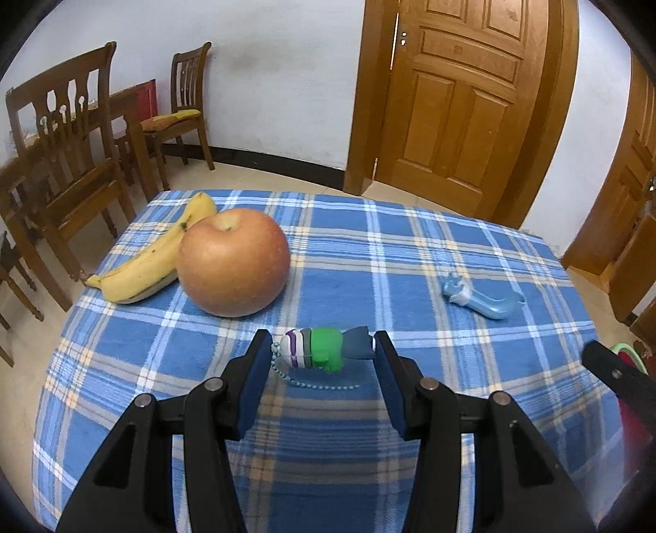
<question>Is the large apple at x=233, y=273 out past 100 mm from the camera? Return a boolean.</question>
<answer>true</answer>
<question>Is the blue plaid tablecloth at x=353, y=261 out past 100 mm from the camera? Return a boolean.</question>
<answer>true</answer>
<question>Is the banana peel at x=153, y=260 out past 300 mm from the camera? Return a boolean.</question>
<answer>false</answer>
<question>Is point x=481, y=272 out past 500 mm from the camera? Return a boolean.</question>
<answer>false</answer>
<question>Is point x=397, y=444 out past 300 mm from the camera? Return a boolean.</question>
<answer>false</answer>
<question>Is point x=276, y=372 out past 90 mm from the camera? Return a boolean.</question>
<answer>true</answer>
